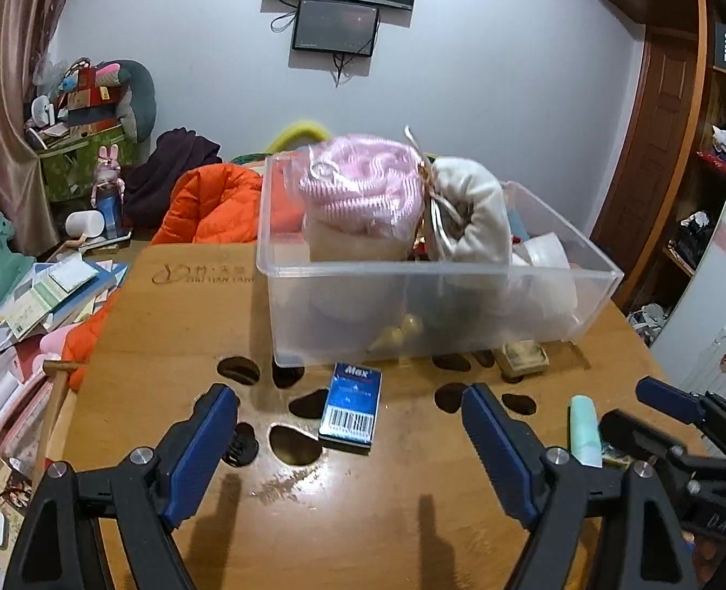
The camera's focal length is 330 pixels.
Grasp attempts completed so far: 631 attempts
Q1. Report the depth value at the mint bottle seen at (583, 429). Reply in plain English.
A1. The mint bottle seen at (583, 429) is at a depth of 6.5 inches.

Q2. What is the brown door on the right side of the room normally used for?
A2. Entering or leaving a room

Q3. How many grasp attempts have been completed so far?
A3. So far, 631 grasp attempts have been completed.

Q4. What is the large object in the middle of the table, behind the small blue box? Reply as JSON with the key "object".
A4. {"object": "clear plastic bin"}

Q5. how far is the mint bottle seen at (583, 429) from the spot at pixel (434, 443) in real life
Reply in plain English.
A5. Measured point to point, the spot at pixel (434, 443) and the mint bottle seen at (583, 429) are 4.0 inches apart.

Q6. Estimate the camera's range to the tan block seen at (521, 357). Reply in plain English.
A6. The picture puts the tan block seen at (521, 357) at a depth of 8.3 inches.

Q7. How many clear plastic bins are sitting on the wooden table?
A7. There is one clear plastic bin on the table.

